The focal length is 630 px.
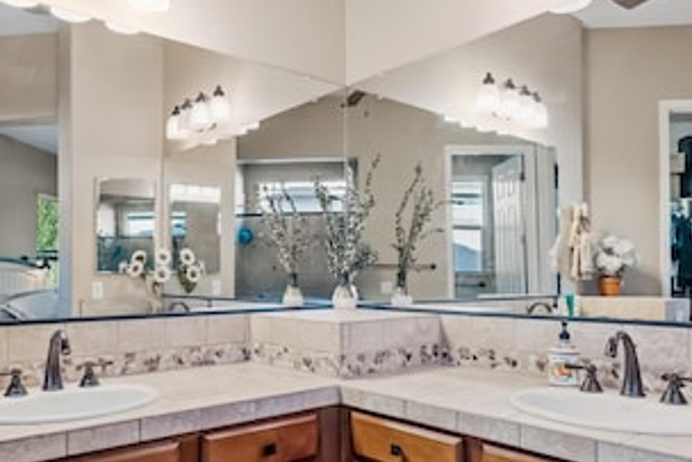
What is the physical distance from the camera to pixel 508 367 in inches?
83.4

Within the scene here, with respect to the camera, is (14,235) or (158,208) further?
(158,208)

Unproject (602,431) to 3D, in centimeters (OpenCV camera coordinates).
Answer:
(54, 43, 136)

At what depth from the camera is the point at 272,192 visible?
2.60m

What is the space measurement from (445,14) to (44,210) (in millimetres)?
1623

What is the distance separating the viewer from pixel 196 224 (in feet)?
7.73

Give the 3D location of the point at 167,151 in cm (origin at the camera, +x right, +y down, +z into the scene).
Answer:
(-66, -29, 227)

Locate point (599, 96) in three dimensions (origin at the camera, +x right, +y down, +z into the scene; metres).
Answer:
(0.77, -0.40, 2.04)

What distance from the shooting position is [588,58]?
206cm

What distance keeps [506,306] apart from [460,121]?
0.72 meters

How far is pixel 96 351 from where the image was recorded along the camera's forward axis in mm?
1944

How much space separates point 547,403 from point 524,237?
66cm

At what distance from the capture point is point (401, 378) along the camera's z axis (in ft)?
6.53

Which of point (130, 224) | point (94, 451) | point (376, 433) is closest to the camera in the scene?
point (94, 451)

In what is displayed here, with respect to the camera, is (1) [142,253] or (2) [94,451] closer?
(2) [94,451]

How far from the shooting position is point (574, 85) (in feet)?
6.94

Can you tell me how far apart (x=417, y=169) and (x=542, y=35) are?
2.21 ft

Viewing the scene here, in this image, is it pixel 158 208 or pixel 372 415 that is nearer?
pixel 372 415

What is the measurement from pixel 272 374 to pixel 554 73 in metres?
1.36

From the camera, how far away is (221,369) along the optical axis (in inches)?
84.7

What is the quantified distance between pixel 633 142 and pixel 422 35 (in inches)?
38.1

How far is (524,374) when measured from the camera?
6.79ft

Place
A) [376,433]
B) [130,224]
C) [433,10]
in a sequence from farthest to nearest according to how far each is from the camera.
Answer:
[433,10] > [130,224] > [376,433]
